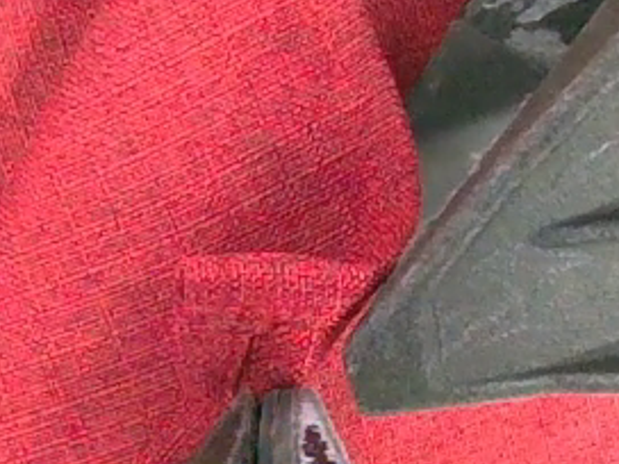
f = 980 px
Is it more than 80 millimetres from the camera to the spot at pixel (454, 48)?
yes
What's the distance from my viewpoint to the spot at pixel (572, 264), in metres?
The camera is 0.128 metres from the spot at pixel (572, 264).
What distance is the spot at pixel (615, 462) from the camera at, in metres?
Estimated at 0.212 metres.
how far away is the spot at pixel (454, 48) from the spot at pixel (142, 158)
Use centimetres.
Estimated: 5.7 centimetres.
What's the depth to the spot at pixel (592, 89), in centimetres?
Depth: 11.6 centimetres.
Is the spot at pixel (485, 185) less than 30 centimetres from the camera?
yes
